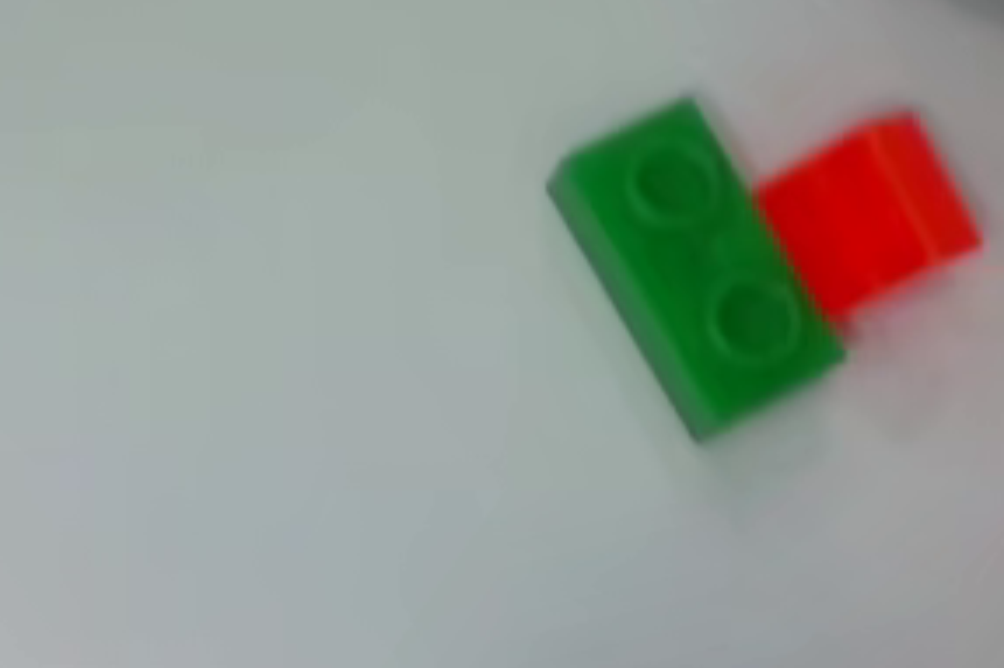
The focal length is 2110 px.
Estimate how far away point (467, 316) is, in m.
0.217
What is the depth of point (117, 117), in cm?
22.2
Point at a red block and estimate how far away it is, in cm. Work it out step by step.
Location: (869, 211)
Edges: (793, 254), (944, 172)
Span in the image = √((944 − 793)² + (254 − 172)²) = 172 px
Real span ≈ 1.7 cm
Depth = focal length × real span ÷ span in the image = 2110 × 1.7 ÷ 172 = 20.9 cm
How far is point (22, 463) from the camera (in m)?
0.211
